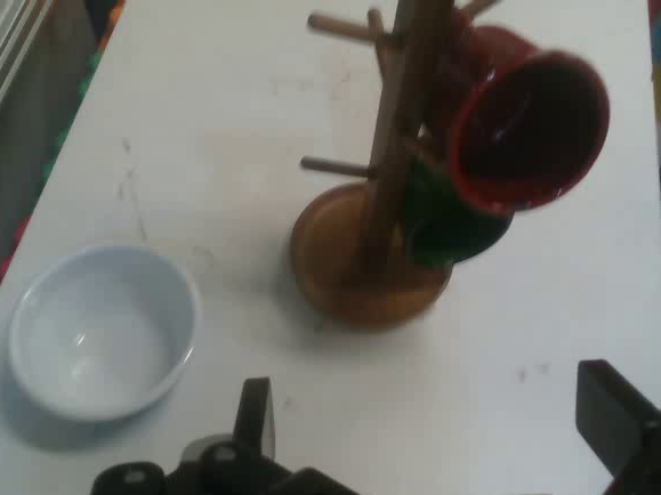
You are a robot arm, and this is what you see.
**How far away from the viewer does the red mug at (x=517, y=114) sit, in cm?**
Its depth is about 45 cm.

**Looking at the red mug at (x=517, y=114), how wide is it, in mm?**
105 mm or so.

